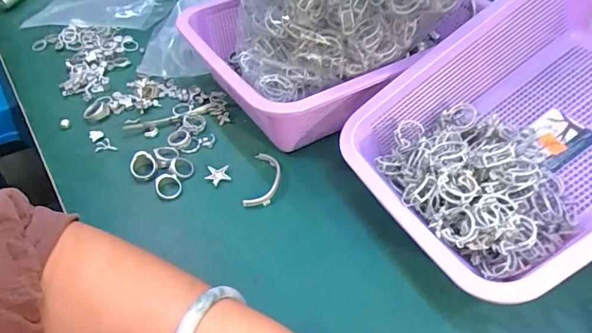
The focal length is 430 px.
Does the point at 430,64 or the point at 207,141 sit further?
the point at 207,141

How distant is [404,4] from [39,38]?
1.636 ft

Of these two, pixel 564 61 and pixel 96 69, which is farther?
pixel 96 69

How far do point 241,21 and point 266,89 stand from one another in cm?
8.0

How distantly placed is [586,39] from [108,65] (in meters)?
0.50

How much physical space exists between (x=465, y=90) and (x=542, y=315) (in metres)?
0.20

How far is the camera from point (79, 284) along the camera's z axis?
251 millimetres

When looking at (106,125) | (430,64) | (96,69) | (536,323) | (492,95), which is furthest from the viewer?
(96,69)

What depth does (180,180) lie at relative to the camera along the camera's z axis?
15.83 inches

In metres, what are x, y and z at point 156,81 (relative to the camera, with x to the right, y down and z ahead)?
(-0.164, -0.099, 0.504)

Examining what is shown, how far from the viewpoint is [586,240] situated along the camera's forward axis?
0.27 m

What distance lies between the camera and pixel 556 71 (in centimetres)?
40.5

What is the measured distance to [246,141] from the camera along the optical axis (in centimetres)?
44.2

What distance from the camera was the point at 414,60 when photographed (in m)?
0.38

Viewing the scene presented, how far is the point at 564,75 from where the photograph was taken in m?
0.40

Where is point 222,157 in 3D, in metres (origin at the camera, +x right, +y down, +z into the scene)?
(-0.073, -0.009, 0.427)

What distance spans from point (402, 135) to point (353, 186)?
67mm

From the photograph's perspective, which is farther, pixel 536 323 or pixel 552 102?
pixel 552 102

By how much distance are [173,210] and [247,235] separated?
0.240 feet

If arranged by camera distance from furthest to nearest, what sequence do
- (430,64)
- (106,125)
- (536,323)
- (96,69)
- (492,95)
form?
(96,69), (106,125), (492,95), (430,64), (536,323)

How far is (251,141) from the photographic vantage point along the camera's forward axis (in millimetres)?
441

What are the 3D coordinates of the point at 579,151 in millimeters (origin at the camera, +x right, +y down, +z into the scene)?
(224, -11, 362)

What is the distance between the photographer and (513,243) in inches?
11.42
